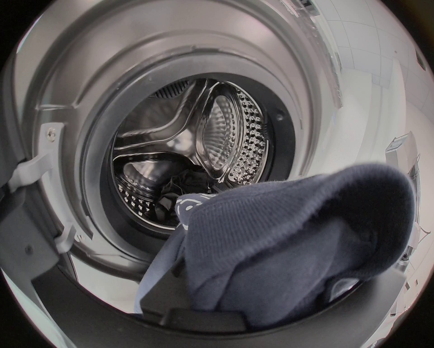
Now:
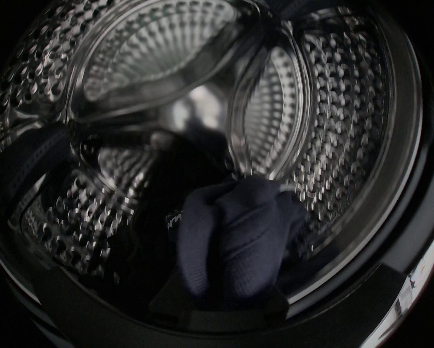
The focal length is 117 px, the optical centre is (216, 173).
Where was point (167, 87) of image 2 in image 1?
[166, 132]
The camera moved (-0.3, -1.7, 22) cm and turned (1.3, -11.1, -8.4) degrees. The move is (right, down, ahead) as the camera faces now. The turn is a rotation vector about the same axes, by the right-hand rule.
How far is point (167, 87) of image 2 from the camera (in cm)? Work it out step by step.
Match in image 1: (166, 132)
Lens distortion: too large to triangulate
Estimated depth ≈ 12.5 cm
